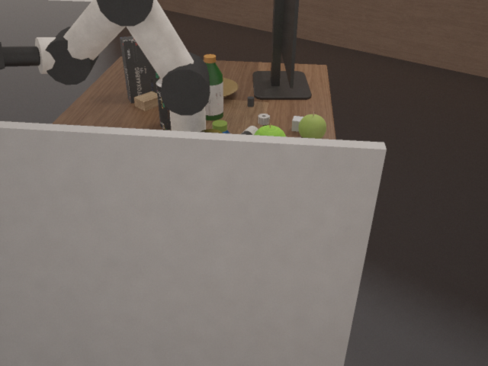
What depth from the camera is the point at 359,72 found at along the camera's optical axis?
358.1 cm

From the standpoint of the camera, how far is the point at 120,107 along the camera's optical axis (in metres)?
1.303

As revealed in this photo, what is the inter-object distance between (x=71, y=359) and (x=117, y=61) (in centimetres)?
104.3

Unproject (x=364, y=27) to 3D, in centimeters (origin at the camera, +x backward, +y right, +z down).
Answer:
(-390.4, 101.0, -130.3)

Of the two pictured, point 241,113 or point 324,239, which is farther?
point 241,113

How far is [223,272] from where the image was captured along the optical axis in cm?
76.8

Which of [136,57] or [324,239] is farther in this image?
[136,57]

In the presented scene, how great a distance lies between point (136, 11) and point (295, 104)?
604 mm

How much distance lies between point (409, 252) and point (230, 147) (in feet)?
4.682

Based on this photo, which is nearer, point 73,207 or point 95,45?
point 73,207

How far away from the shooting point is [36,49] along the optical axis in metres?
0.988

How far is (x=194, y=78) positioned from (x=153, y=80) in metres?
0.441

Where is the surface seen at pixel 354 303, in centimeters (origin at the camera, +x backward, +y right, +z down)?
(-77.5, 18.4, 20.0)

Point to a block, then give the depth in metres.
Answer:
(146, 101), 1.276 metres

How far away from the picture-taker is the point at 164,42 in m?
0.893

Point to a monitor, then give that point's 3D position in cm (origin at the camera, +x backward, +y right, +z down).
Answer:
(287, 49), at (-119.5, 11.2, -34.2)

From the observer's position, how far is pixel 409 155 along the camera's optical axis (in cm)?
250.8

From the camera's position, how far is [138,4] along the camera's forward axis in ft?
2.741

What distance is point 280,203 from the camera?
68.1 cm
